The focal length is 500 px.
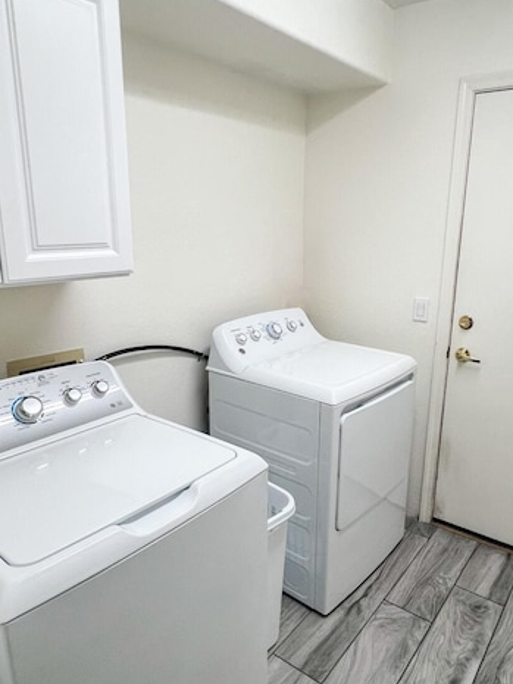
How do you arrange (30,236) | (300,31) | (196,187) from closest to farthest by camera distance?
(30,236) → (300,31) → (196,187)

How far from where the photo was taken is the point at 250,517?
1.28 meters

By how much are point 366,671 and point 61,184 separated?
183 centimetres

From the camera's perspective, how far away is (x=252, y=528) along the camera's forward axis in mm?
1288

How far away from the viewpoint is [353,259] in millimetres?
2552

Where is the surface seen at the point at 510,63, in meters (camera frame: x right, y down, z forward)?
(1.04, -1.13, 1.99)

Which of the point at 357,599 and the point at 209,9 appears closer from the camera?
the point at 209,9

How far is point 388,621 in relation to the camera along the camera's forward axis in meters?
1.91

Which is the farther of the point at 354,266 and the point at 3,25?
the point at 354,266

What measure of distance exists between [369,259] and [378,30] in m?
1.00

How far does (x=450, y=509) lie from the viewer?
246 cm

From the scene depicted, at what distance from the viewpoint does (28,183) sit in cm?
128

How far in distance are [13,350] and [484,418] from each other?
1.99 m

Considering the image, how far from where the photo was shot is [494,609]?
1.96 m

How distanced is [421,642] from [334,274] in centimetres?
171

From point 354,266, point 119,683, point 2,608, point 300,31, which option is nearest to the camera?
point 2,608

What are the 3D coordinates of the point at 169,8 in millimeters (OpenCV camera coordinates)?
(-258, -1015, 1542)

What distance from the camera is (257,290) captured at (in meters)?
2.48

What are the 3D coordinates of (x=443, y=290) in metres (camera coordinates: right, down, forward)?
(0.88, -0.24, 2.29)

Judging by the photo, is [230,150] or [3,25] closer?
[3,25]

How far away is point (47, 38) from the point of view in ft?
4.13

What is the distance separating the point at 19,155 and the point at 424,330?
6.05 ft

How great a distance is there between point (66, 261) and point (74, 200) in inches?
6.4
